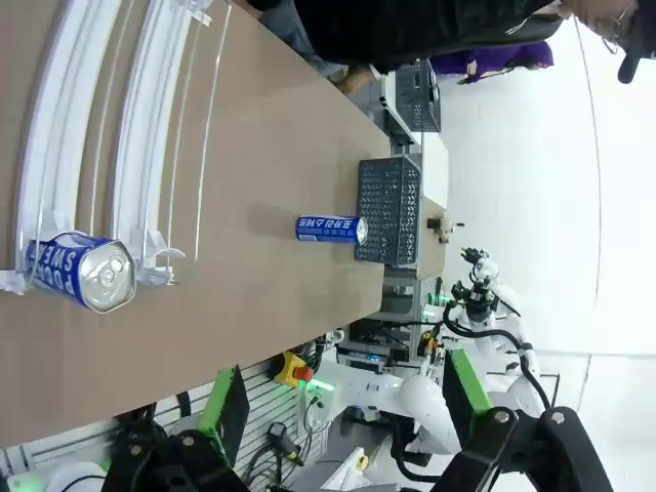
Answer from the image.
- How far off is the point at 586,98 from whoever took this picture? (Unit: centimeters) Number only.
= 393.4
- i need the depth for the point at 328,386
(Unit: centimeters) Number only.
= 105.4
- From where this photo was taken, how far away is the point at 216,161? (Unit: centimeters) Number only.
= 50.3
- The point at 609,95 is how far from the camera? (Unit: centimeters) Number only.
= 377.3
